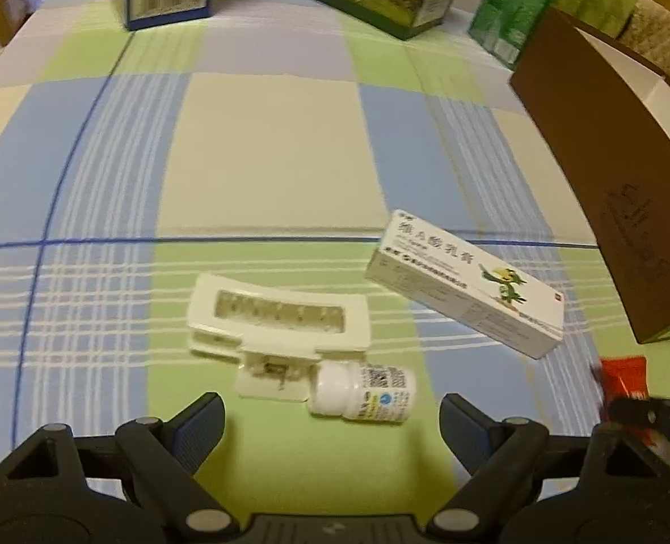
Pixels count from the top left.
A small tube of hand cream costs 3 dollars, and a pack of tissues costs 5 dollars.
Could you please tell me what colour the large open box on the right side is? The large open box is brown.
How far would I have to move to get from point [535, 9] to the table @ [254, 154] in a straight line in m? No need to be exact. 0.40 m
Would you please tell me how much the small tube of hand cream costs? 3 dollars
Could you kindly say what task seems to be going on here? Picking up items from a table with a gripper
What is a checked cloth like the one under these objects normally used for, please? Covering and protecting a table
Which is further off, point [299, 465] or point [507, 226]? Point [507, 226]
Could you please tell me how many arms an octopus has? Eight arms
